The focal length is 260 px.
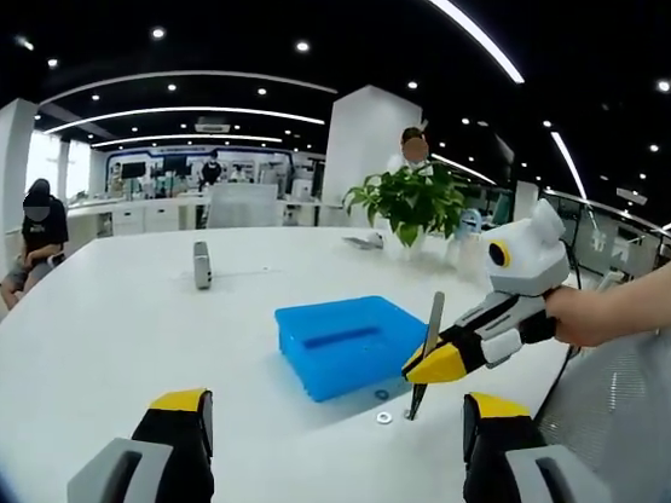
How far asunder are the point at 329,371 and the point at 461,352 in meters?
0.121

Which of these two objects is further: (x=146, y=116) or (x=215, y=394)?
(x=146, y=116)

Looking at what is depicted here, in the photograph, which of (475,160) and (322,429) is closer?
(322,429)

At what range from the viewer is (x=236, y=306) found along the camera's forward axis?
40.9cm

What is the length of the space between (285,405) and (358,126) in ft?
10.391

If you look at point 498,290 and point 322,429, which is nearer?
point 322,429

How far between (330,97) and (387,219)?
3.709 metres

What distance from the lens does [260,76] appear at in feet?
9.486

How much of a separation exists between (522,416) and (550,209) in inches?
7.08

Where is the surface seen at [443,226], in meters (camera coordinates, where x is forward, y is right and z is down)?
(0.752, 0.337, -0.081)

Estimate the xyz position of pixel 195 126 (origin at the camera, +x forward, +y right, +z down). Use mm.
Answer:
(4100, -2783, -2540)

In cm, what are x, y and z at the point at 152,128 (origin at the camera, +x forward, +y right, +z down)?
(378.5, -370.9, -258.1)

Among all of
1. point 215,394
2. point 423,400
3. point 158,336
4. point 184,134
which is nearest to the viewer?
point 215,394

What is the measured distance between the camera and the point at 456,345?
7.01 inches

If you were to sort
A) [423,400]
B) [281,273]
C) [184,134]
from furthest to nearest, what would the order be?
[184,134]
[281,273]
[423,400]

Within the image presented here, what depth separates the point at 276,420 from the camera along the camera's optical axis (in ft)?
0.655

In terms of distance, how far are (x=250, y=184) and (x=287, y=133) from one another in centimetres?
360.8

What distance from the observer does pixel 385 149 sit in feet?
9.517

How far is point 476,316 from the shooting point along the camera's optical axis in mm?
211

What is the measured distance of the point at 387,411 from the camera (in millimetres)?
223

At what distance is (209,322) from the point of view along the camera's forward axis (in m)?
0.350

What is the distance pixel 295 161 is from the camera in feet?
15.914

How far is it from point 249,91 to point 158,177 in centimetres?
246.7
